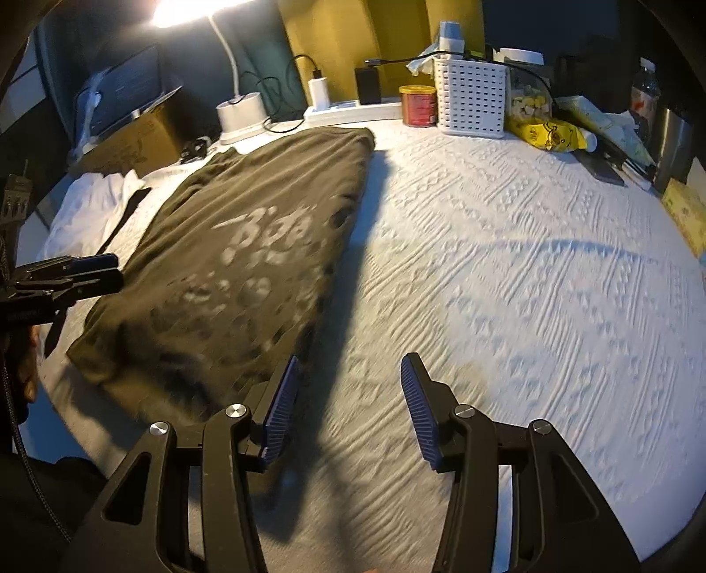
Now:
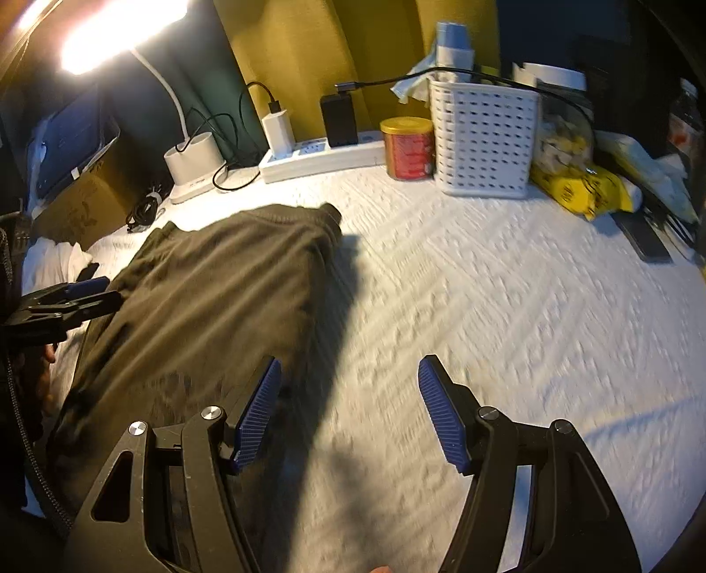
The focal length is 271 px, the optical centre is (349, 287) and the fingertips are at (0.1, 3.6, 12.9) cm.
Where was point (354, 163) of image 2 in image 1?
[378, 116]
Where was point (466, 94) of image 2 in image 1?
[457, 66]
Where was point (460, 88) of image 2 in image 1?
[453, 63]
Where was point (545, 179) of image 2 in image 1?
[517, 126]
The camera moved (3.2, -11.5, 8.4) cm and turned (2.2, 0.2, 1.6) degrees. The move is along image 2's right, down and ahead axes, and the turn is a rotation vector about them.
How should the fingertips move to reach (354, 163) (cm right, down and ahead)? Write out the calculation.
Same point in image 1: (378, 116)
Lens distortion: too large to triangulate
Depth by eye ≈ 30.7 cm
Right of the camera ≈ 0.5 cm
Down from the camera ≈ -15.1 cm
Offset = (right, down, depth) − fingertips = (0.5, -15.1, 30.7) − (0.1, 3.6, 12.9) = (0.4, -18.7, 17.8) cm
Between the fingers? no
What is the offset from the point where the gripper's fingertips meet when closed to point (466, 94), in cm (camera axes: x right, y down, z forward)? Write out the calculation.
Same point in image 1: (457, 66)
Lens distortion: too large to triangulate
Depth by eye ≈ 16.5 cm
Right of the camera ≈ 9.5 cm
Down from the camera ≈ -15.8 cm
Offset = (right, down, depth) − fingertips = (9.5, -15.8, 16.5) − (0.1, 3.6, 12.9) = (9.4, -19.4, 3.6) cm
Between the fingers? no
